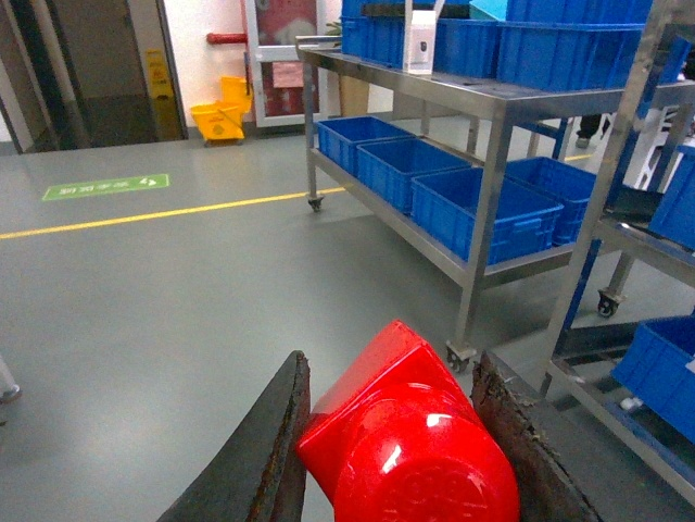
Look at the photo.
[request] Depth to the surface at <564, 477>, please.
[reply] roughly 0.06 m
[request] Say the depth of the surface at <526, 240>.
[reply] roughly 1.38 m
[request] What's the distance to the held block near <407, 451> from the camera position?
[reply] roughly 0.07 m
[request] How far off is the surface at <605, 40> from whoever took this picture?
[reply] roughly 1.14 m
